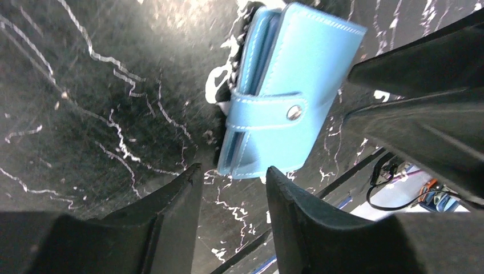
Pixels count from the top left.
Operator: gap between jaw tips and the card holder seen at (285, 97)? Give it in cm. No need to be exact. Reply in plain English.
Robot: The distance from the fingertips to the card holder seen at (285, 97) is 5 cm.
